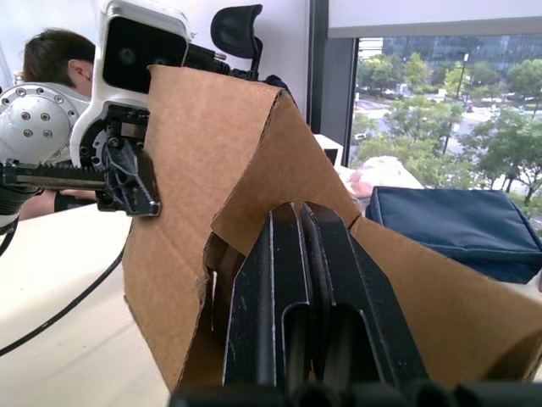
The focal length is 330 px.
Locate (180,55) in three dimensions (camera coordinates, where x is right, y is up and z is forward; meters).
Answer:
(-0.051, 0.083, 0.188)

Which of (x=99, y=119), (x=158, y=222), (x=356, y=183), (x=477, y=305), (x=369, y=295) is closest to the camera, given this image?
(x=369, y=295)

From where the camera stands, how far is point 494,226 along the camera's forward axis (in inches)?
19.18

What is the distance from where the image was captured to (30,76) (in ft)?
2.88

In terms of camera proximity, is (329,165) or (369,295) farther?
(329,165)

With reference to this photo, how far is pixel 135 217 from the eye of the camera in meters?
0.15

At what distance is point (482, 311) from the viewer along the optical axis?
0.283 ft

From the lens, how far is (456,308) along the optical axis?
9.1 cm

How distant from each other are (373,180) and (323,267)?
25.20 inches

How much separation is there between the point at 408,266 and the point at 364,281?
0.172ft

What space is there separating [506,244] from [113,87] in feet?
1.64

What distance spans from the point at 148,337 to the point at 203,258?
4.4cm

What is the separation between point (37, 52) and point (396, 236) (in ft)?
3.47

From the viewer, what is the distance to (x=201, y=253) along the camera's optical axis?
0.10 m

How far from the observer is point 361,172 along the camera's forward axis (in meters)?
0.70

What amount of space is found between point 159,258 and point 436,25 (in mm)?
910

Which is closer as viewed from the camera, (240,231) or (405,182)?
(240,231)

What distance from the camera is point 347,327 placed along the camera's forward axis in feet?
0.20

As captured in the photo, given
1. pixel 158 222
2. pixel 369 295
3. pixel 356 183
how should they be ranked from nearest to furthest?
1. pixel 369 295
2. pixel 158 222
3. pixel 356 183

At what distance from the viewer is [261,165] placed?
0.09 metres

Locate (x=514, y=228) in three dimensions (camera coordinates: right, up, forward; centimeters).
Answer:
(34.8, -3.8, 47.5)

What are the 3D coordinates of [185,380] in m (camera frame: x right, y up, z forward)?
(-0.026, -0.053, 0.099)

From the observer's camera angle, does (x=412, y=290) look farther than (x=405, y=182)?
No
